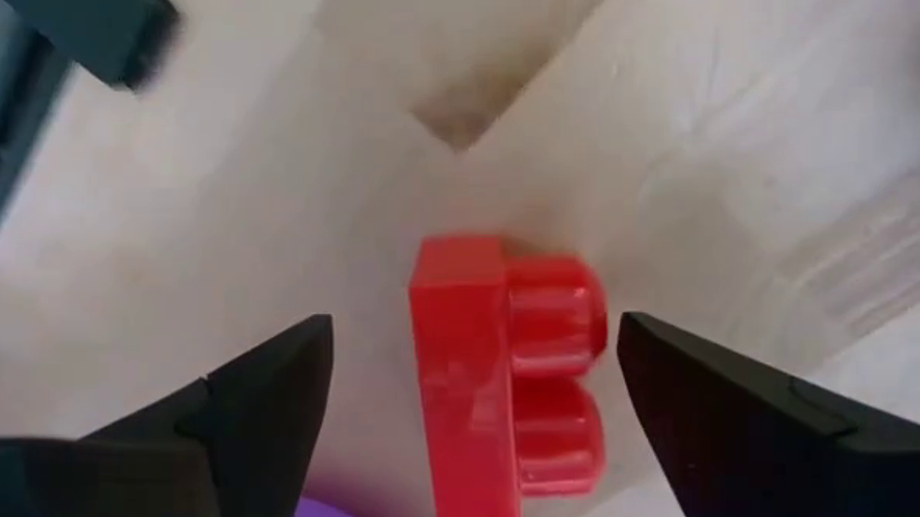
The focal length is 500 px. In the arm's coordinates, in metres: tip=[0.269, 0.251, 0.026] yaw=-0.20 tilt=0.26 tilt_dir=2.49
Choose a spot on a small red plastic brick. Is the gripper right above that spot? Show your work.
Small red plastic brick: pixel (499, 374)
Where the gripper would land: (473, 332)
Error right in the image: about 0.006 m
Error up in the image: about -0.005 m
Image right, in the arm's axes = (cos(yaw), sin(yaw)) = (cos(-0.20), sin(-0.20)) = (0.980, -0.199)
Image up, in the arm's axes = (-sin(yaw), cos(yaw)) = (0.199, 0.980)
Move = error right * image right + error up * image up = 0.006 * (0.980, -0.199) + (-0.005) * (0.199, 0.980) = (0.005, -0.006) m
Goal = tip + move = (0.269, 0.251) + (0.005, -0.006) = (0.274, 0.245) m
Distance to move = sqrt(0.005^2 + (-0.006)^2) = 0.008 m
Lined up (within 0.02 m)? 0.008 < 0.02, so yes
